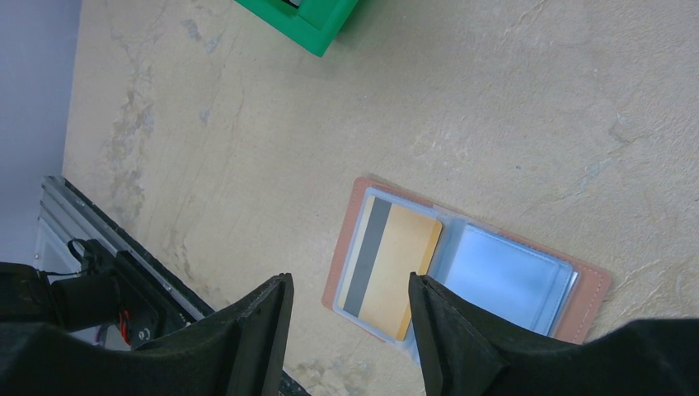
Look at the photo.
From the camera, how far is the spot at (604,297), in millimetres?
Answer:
About 183 mm.
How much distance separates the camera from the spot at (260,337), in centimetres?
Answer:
About 9.8 cm.
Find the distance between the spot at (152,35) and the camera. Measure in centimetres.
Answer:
About 40.9 cm.
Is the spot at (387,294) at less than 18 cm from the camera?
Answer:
No.
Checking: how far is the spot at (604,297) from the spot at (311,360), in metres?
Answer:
About 0.215 m.
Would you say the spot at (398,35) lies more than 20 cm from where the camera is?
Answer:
Yes.
